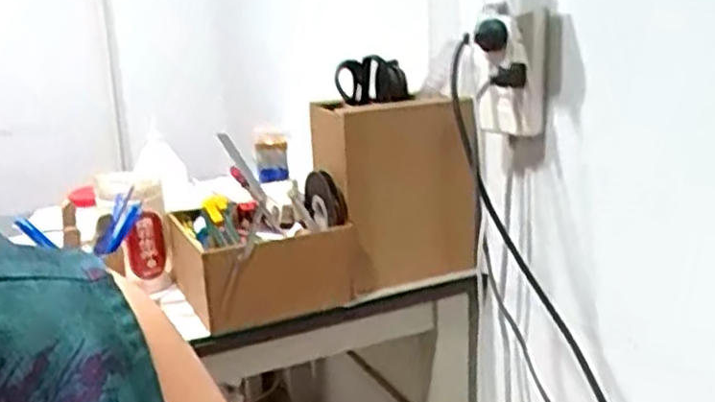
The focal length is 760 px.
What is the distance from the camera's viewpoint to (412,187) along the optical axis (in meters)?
1.056

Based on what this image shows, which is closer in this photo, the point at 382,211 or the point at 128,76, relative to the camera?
the point at 382,211

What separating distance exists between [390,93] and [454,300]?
29.0 centimetres

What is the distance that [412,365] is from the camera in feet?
4.234

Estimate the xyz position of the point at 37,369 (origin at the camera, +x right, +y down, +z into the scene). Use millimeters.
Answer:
(-83, 44, 198)

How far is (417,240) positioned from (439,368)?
19.6cm

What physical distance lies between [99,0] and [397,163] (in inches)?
57.23

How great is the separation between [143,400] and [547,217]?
2.549 ft

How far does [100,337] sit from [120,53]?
6.785 ft

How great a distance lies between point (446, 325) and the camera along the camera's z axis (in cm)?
106.7

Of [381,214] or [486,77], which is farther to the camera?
[381,214]

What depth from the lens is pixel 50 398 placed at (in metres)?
0.197

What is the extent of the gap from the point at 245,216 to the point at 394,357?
1.506ft

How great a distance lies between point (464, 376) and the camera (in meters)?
1.085

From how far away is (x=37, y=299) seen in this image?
0.210 metres

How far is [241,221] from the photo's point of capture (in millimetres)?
1035

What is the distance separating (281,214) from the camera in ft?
3.308

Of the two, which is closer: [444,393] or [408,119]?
[408,119]

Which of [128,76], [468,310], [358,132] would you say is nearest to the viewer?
[468,310]

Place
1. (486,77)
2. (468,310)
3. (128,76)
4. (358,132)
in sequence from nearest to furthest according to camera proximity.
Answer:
(486,77) → (468,310) → (358,132) → (128,76)

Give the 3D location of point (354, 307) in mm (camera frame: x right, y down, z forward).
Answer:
(-4, 136, 972)

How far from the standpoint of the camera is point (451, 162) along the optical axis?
3.136ft

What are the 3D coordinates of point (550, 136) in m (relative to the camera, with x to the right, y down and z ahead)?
(0.252, -0.084, 0.990)
